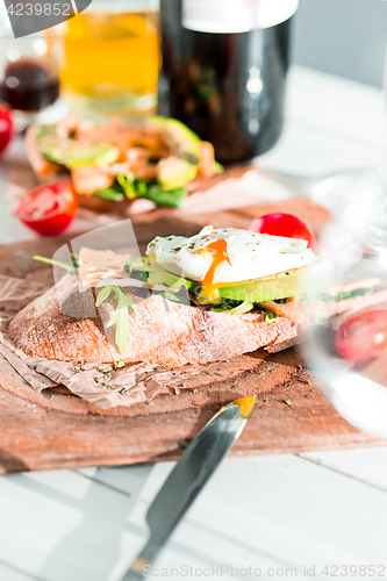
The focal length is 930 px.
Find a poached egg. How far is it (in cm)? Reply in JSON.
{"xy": [229, 256], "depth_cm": 43.4}
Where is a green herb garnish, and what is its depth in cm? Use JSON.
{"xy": [119, 314], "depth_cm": 42.5}
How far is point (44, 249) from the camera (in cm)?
50.8
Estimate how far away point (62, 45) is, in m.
0.633
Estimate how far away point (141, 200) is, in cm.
54.9
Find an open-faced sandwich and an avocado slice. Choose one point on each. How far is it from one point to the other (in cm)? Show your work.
Open-faced sandwich: pixel (171, 301), depth ≈ 43.4 cm
Avocado slice: pixel (224, 289), depth ≈ 43.7 cm
Gap in the image plane ≈ 2.6 cm
Depth gap = 43.7 - 43.4 = 0.3 cm
Straight-line distance = sqrt(gap in the image plane^2 + depth gap^2) = sqrt(2.6^2 + 0.3^2) = 2.6 cm
